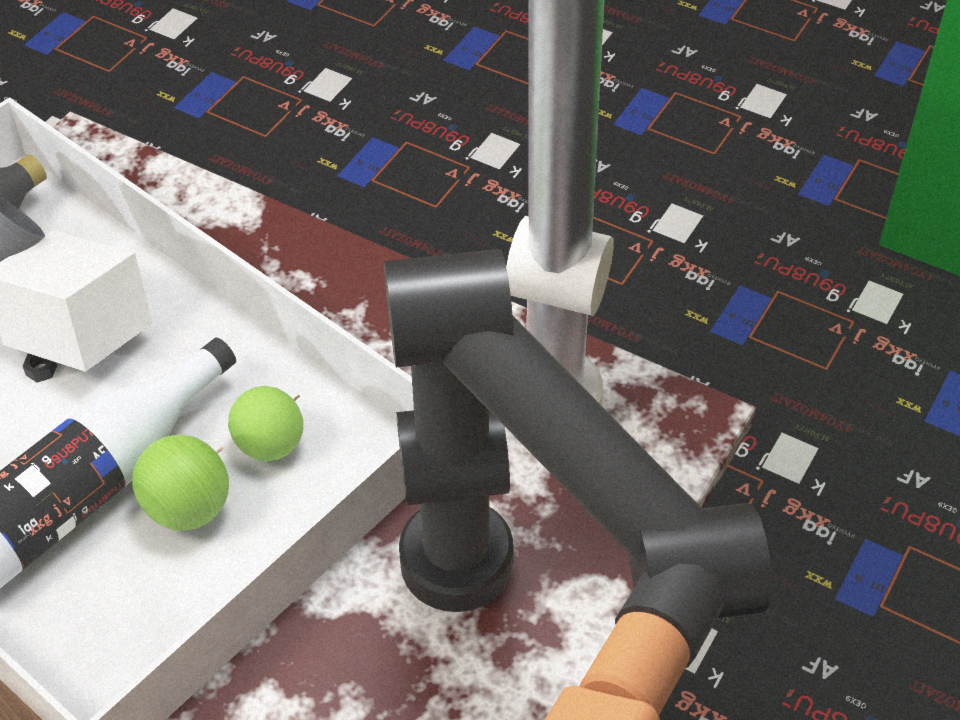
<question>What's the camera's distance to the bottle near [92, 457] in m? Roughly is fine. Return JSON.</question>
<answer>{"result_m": 1.3}</answer>
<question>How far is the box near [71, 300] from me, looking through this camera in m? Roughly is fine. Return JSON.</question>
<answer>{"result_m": 1.3}</answer>
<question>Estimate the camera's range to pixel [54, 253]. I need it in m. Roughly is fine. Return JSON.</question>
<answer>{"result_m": 1.4}</answer>
